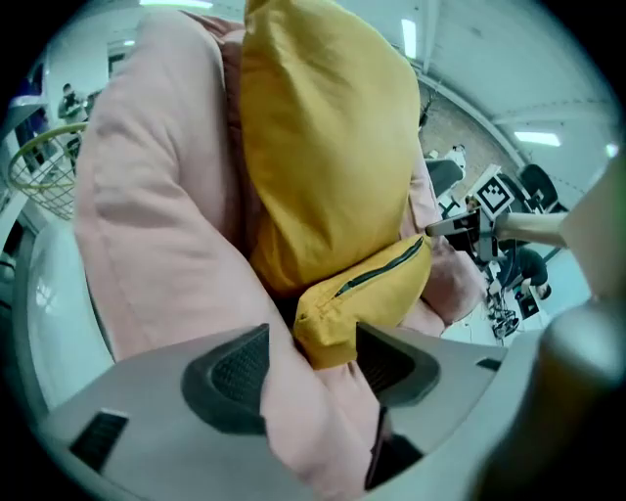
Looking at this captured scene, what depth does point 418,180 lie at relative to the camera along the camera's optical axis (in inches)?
12.83

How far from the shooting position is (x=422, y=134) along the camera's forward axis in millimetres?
2492

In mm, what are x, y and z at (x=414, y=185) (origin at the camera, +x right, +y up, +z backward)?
(278, 177, -331)

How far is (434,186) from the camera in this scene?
0.723 m

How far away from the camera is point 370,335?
71 mm

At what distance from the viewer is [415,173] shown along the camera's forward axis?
322mm

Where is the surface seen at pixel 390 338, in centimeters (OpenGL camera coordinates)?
(3.8, -4.2, -6.0)

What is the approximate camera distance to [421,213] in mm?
330

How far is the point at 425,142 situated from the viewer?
8.371ft

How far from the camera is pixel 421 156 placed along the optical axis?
1.032ft

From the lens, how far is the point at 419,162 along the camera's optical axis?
31.3 cm
